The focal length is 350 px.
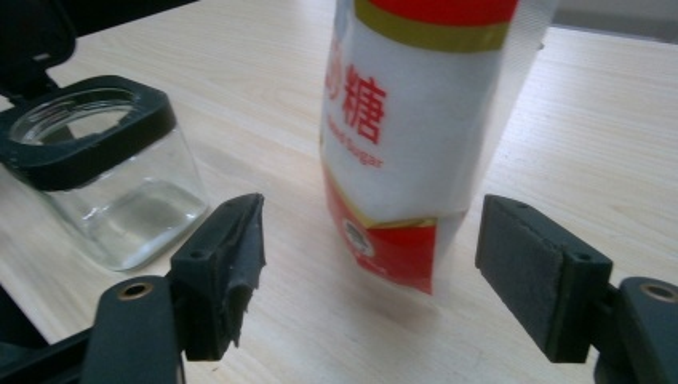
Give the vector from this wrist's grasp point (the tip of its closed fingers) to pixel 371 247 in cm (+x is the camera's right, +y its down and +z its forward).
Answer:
(0.7, 1.7, 5.0)

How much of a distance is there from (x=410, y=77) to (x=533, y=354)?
14.2 cm

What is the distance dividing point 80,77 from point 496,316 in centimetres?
49.3

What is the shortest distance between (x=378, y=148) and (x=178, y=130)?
0.121m

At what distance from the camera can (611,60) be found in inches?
14.98

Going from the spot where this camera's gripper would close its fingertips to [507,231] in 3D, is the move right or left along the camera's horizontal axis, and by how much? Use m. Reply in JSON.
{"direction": "right", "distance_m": 0.034}

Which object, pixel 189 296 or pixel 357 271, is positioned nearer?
pixel 189 296

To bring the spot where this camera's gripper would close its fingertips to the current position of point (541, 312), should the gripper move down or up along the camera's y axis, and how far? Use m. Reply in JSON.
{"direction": "down", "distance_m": 0.018}

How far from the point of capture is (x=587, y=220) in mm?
218

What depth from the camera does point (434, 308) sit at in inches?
7.10

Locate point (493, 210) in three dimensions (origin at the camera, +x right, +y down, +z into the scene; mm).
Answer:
(43, 5, 95)

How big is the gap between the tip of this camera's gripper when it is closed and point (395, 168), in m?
0.026

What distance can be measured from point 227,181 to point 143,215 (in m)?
0.080

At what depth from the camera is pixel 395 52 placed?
0.105m

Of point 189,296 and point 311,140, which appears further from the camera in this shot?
point 311,140

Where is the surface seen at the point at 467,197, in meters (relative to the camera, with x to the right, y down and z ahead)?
(0.051, 0.002, 0.135)

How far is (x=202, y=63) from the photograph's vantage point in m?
0.425

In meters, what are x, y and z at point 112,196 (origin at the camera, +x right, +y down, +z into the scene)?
(-0.111, 0.001, 0.170)

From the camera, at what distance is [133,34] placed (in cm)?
50.9

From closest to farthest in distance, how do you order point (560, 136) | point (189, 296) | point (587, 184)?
point (189, 296)
point (587, 184)
point (560, 136)

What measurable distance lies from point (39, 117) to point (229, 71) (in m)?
0.253

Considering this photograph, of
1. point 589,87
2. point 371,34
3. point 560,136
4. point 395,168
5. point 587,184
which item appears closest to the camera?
point 371,34

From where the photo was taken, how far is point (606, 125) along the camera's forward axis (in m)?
0.290

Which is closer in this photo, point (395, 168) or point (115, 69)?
point (395, 168)

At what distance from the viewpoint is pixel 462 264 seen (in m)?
0.200

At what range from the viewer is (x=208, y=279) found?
6.7 cm

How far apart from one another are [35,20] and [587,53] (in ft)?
1.638
